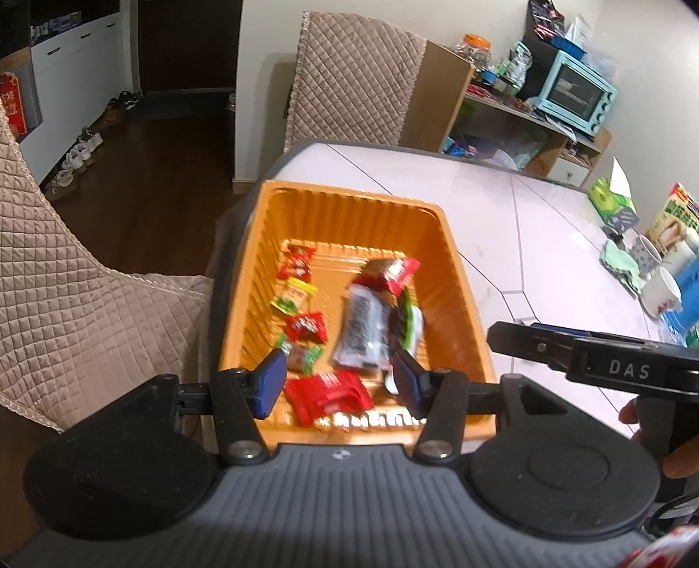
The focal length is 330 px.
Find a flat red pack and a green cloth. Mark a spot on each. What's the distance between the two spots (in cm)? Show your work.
Flat red pack: pixel (328, 393), depth ~ 24.9 cm
Green cloth: pixel (621, 264), depth ~ 49.9 cm
Gap across the image ~ 61.4 cm
Depth gap = 49.9 - 24.9 = 25.0 cm
Straight-line distance = sqrt(gap across the image**2 + depth gap**2) = sqrt(61.4**2 + 25.0**2) = 66.3 cm
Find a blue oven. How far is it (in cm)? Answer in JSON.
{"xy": [577, 96], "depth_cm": 98.9}
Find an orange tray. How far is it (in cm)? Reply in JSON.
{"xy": [455, 271], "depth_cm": 31.5}
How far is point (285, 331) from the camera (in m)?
0.300
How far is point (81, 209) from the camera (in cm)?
128.8
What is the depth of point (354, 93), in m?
1.018
